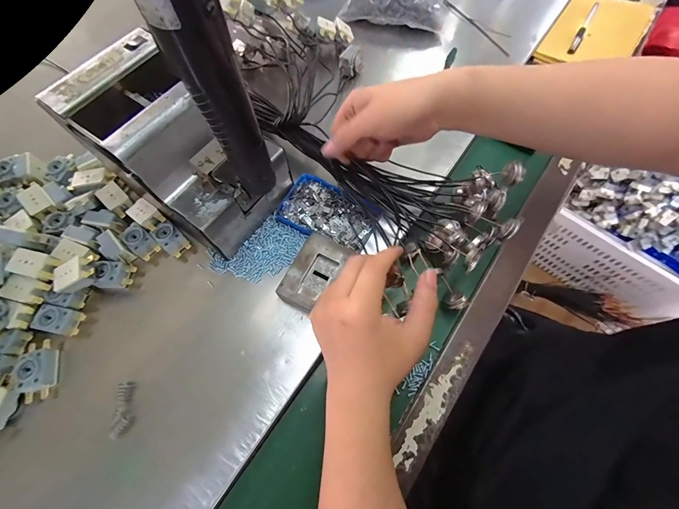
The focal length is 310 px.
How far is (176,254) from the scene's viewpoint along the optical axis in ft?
1.189

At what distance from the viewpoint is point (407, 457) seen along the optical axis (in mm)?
299

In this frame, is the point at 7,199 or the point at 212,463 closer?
the point at 212,463

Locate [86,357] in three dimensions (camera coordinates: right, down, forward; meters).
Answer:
(-0.278, 0.113, 0.339)

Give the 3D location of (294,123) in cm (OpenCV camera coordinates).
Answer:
(-5.5, -15.9, 37.5)

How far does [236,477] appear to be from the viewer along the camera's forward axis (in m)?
0.282

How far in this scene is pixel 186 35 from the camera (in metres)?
0.166

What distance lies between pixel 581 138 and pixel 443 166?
0.939 ft

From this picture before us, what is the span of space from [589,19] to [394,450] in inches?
29.37

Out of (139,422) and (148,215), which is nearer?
(139,422)

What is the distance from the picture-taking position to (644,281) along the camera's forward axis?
90.5 centimetres

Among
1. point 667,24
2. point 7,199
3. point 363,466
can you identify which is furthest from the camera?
point 667,24

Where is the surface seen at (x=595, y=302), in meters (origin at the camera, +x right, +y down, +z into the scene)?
(0.788, 0.149, 0.951)

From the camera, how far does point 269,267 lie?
35.7 cm

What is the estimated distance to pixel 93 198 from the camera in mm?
379

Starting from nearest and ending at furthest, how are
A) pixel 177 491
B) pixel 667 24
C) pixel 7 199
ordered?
pixel 177 491, pixel 7 199, pixel 667 24

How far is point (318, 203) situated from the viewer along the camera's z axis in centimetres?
37.8

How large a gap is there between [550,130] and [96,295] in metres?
0.523

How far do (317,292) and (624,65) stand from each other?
33.4cm

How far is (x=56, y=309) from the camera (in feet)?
1.088

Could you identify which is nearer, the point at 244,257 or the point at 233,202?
the point at 233,202

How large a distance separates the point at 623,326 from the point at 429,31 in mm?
995

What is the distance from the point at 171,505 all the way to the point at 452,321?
325 millimetres
